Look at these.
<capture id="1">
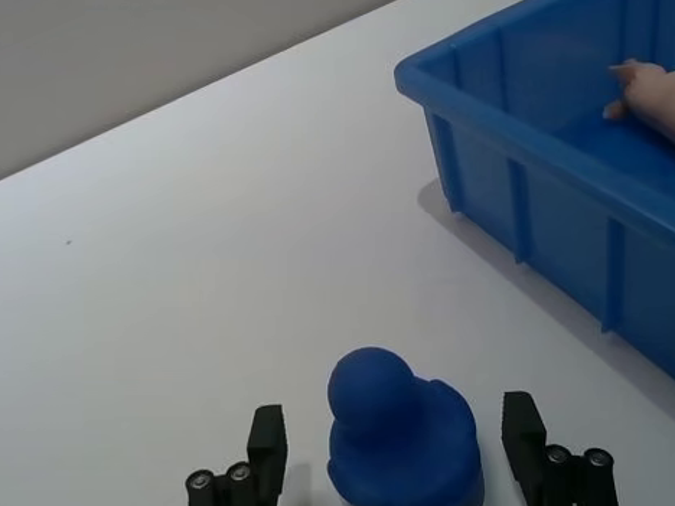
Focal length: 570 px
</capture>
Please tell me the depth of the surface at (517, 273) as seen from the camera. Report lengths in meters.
approximately 0.220m
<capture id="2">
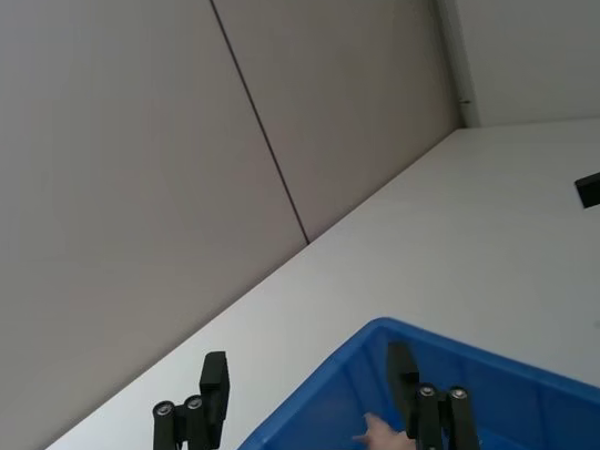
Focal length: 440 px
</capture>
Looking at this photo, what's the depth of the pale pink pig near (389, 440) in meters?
approximately 0.282m
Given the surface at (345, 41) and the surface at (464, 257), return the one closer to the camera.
the surface at (464, 257)
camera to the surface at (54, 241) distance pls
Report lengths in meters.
approximately 0.422m
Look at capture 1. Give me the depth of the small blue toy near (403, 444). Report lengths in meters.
approximately 0.150m
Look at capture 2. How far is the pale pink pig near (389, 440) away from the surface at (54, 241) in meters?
approximately 0.352m
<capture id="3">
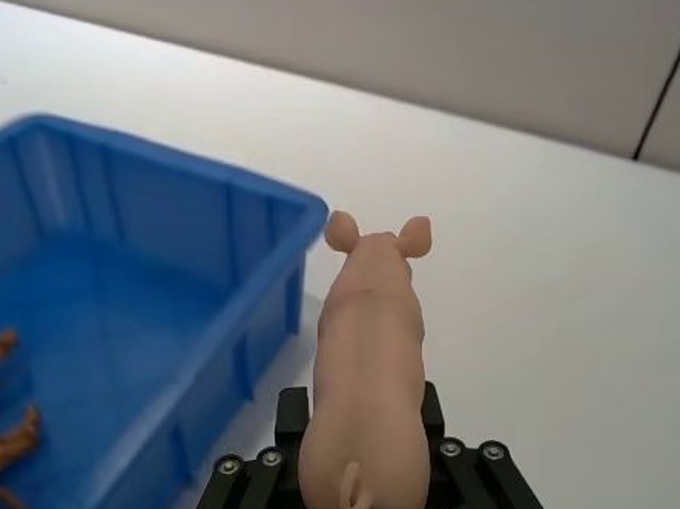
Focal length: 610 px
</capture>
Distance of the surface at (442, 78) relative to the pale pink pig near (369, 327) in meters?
approximately 0.405m
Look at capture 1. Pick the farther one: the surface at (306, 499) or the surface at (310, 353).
the surface at (310, 353)
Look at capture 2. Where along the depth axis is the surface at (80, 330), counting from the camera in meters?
approximately 0.445m
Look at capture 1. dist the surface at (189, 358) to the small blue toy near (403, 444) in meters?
approximately 0.114m
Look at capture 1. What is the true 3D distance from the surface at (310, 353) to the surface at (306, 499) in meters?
approximately 0.056m
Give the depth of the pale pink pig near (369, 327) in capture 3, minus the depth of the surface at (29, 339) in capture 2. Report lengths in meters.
-0.262m
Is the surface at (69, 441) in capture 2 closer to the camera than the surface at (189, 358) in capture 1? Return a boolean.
false
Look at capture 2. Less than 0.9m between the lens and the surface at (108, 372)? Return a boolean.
true
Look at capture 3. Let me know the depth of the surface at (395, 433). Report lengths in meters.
approximately 0.135m
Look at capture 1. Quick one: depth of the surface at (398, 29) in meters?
approximately 0.437m
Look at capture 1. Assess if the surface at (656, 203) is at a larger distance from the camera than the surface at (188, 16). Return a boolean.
false
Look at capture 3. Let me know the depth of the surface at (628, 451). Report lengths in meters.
approximately 0.274m
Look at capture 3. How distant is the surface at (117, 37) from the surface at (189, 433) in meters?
approximately 0.477m
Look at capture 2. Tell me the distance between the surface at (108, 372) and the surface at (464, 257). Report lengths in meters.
approximately 0.406m
